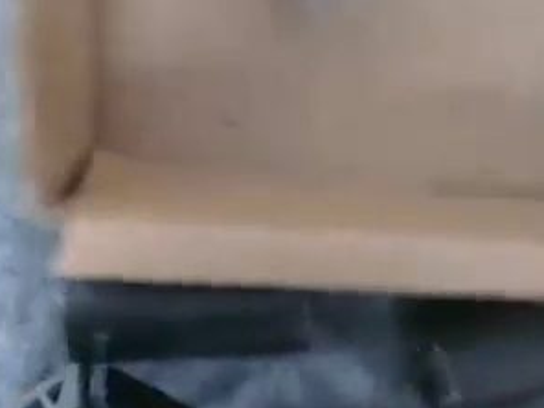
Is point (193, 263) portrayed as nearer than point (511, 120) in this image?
Yes

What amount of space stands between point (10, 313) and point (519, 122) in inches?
3.43

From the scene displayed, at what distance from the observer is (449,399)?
12.9cm

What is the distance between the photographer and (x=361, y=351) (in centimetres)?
13.7

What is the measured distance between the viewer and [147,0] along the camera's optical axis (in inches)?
5.14

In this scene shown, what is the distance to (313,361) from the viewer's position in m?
0.14

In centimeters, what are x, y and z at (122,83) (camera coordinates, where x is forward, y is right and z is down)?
(13.1, -2.3, -1.9)

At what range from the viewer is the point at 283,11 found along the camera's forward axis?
0.434 ft

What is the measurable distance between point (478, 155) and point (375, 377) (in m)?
0.04

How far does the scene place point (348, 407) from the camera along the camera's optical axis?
0.449 feet

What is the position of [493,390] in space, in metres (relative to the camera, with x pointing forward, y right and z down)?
(0.130, 0.034, 0.029)

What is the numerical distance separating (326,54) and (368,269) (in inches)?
1.71

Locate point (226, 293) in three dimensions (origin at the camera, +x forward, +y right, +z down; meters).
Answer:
(0.126, -0.007, 0.014)

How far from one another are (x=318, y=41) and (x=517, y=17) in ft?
0.10

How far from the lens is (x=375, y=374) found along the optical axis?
13.7 cm

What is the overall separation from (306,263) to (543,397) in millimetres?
56

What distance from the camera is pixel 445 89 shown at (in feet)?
0.44

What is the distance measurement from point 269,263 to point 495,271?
0.03 metres

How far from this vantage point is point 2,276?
0.437ft
